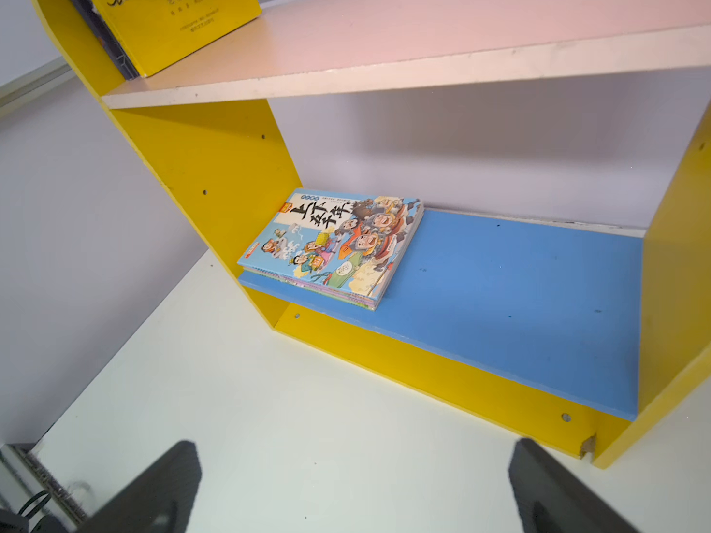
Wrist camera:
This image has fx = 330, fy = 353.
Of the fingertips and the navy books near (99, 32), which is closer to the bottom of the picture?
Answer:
the fingertips
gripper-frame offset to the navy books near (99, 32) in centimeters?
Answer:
left by 24.0cm, up by 14.2cm and forward by 30.6cm
